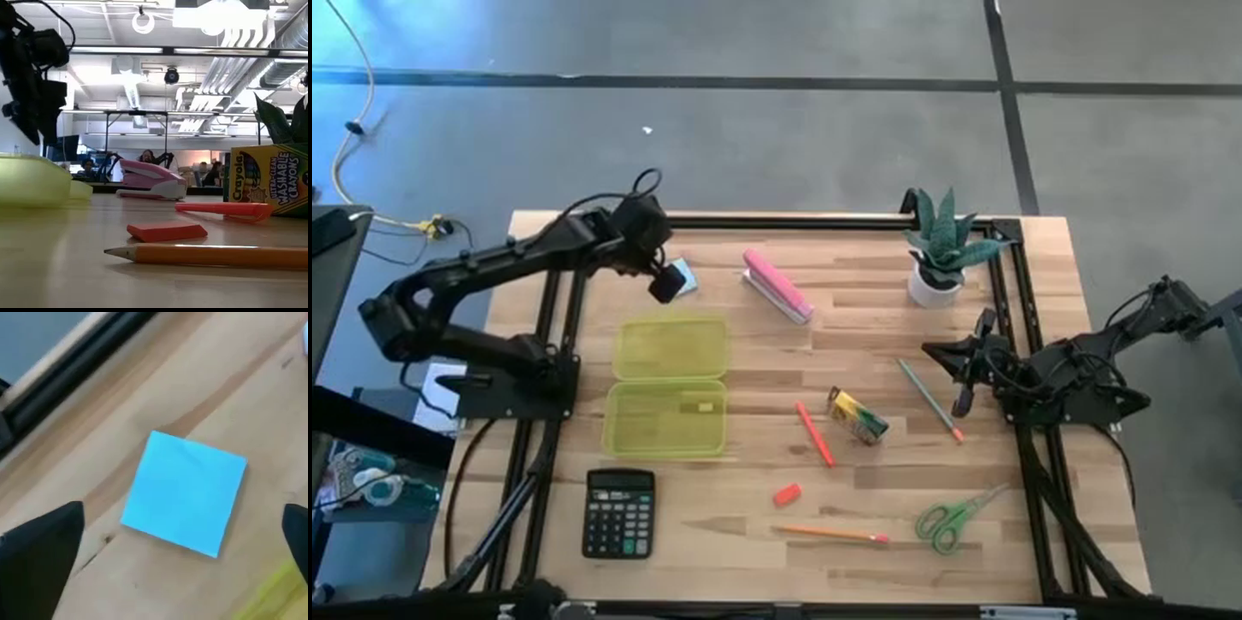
In the gripper's forward direction, the gap from the tips to the black frame rail at pixel column 44, row 390 measures 5.5 inches.
To line the gripper up with the black frame rail at pixel column 44, row 390, it should move 4.3 inches to the left and 1.5 inches up.
